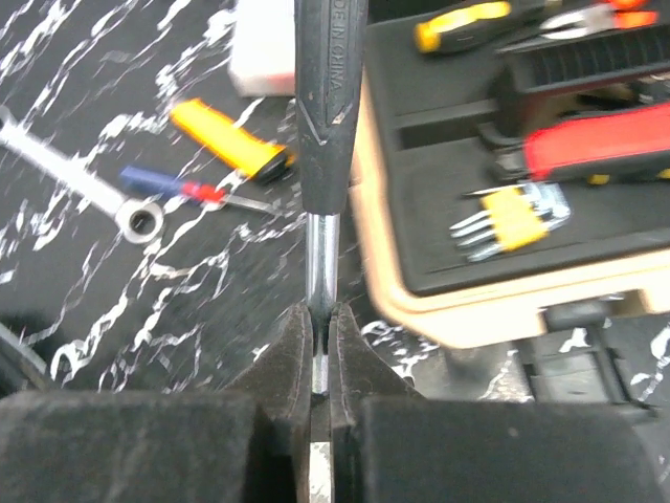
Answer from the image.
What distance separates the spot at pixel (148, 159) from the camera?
17.0 inches

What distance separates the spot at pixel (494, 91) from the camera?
10.0 inches

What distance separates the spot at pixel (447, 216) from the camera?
10.4 inches

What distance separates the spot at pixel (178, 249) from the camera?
16.1 inches

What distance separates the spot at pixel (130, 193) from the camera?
16.7 inches

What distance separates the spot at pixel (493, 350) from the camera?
14.5 inches

